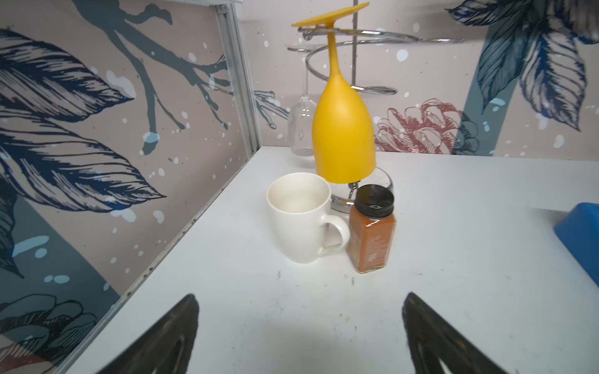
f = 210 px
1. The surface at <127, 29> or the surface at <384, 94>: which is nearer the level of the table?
surface at <384, 94>
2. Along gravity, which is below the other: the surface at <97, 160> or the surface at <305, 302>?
surface at <305, 302>
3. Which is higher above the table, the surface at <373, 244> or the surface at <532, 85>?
surface at <532, 85>
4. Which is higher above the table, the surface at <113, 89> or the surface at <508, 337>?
surface at <113, 89>
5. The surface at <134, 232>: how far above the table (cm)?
1.9
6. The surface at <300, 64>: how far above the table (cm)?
19.4
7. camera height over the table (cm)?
25.7
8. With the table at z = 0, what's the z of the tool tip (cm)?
16.2
